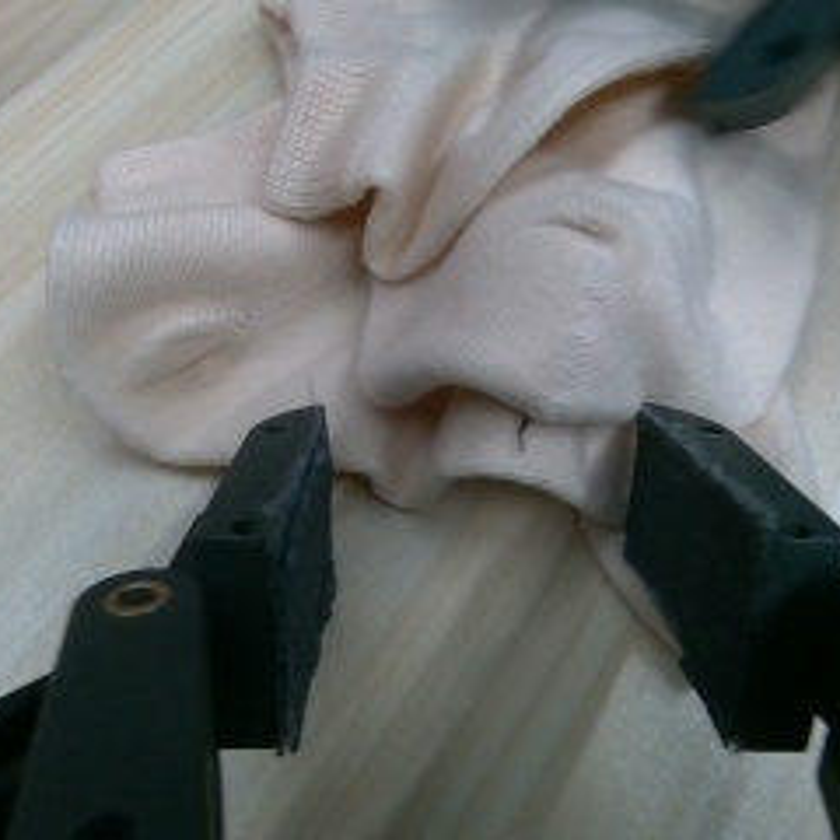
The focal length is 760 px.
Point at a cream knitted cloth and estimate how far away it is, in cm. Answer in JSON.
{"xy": [463, 253], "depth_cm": 8.4}
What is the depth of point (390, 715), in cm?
10.3
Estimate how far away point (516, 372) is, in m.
0.077
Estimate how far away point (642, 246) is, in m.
0.077
